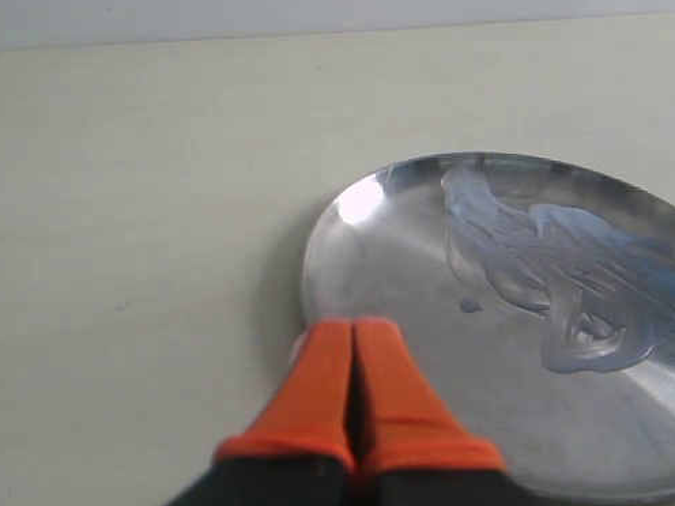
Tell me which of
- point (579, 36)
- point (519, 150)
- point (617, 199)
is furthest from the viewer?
point (579, 36)

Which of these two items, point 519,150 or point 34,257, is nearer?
point 34,257

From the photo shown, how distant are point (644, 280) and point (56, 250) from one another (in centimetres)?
34.1

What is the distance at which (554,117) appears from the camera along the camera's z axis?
1.778ft

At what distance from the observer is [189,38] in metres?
0.64

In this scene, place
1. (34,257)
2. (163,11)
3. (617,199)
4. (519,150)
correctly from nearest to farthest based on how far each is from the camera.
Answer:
(34,257) → (617,199) → (519,150) → (163,11)

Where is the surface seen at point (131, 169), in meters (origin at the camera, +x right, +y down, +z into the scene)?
(-0.142, -0.058, 0.465)

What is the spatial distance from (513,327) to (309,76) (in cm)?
32.4

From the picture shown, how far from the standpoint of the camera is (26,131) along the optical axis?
500 mm

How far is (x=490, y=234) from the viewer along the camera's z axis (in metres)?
0.42

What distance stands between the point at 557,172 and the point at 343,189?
0.484ft

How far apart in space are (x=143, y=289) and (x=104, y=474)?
0.11 meters

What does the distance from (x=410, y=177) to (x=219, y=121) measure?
0.550 ft

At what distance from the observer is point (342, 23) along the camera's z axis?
665 mm

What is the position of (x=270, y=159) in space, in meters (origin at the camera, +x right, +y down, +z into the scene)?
(-0.049, -0.067, 0.481)

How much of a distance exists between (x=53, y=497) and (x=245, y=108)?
337 mm

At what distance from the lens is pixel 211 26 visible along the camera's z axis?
63.6 centimetres

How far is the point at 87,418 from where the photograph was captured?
311mm

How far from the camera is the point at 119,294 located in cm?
37.1

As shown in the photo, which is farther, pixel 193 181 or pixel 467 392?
pixel 193 181

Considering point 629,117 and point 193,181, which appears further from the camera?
point 629,117

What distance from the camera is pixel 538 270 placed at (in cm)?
39.3

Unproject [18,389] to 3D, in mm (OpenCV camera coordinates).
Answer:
(-147, 62, 322)
